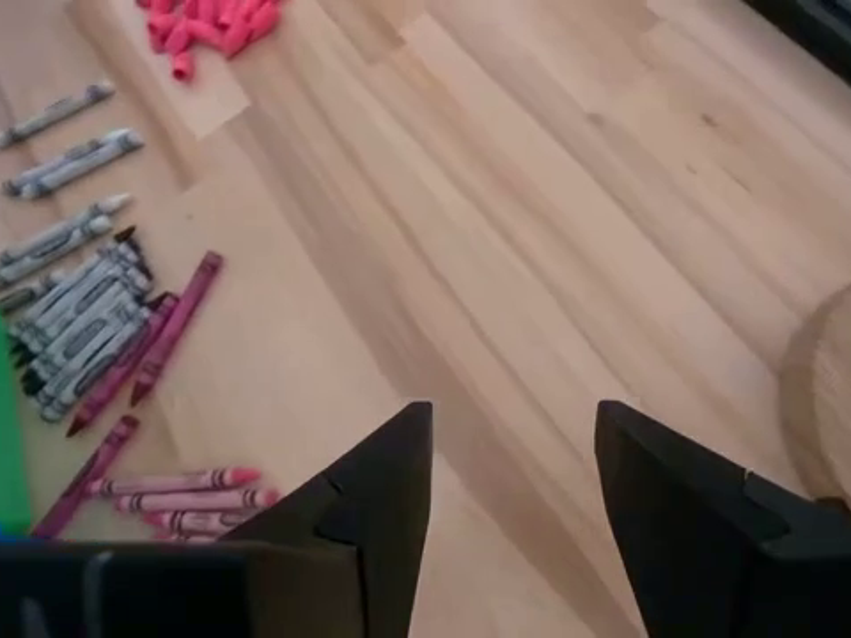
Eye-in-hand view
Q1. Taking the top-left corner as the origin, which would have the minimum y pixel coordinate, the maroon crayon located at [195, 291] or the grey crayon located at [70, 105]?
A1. The grey crayon

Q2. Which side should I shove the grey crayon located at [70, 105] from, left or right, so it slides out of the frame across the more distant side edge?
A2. Left

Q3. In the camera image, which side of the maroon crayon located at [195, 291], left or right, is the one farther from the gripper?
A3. Left

